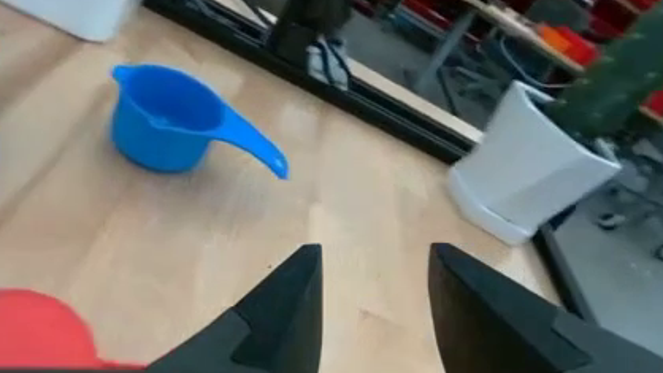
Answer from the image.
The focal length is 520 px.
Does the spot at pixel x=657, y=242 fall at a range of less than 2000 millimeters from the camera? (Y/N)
N
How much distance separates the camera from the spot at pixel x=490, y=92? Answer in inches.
153 inches
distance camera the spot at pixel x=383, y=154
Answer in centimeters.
58 centimeters
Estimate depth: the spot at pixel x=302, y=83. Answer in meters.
0.60 meters
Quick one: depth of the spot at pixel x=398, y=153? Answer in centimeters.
61 centimeters
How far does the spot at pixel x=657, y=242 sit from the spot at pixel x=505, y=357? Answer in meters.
4.27 meters
